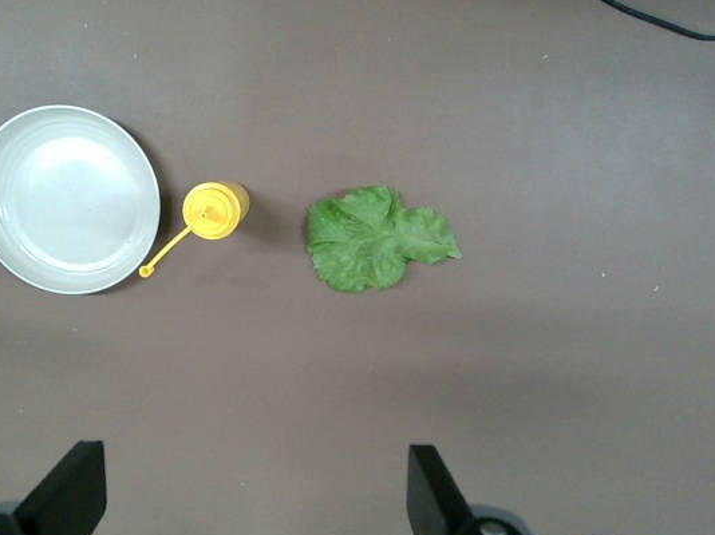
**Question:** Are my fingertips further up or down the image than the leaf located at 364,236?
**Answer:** down

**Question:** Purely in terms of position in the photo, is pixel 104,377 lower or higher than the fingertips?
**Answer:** higher

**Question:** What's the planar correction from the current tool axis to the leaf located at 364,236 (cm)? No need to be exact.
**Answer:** 9 centimeters right and 5 centimeters up

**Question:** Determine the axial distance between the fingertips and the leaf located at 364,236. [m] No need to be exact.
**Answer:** 0.41 meters

